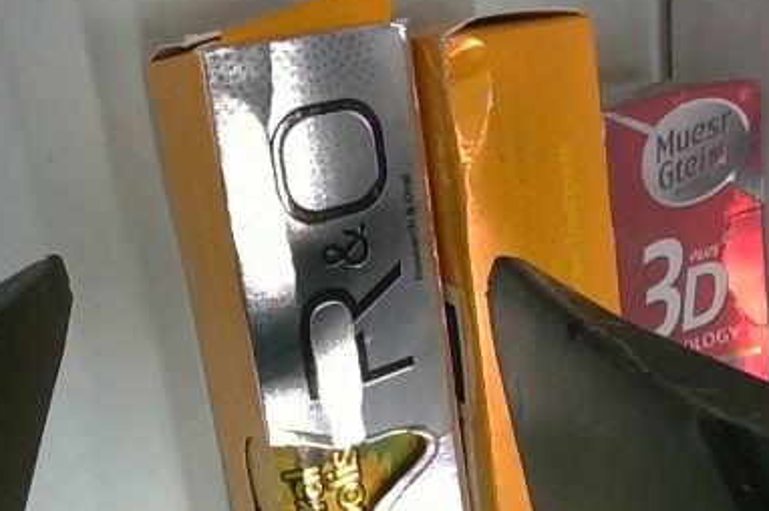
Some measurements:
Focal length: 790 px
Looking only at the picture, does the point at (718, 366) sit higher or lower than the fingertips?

lower

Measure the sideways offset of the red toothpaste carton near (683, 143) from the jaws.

right 104mm

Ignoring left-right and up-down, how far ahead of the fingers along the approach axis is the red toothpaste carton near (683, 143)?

54mm

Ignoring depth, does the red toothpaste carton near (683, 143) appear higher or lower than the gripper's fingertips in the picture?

higher

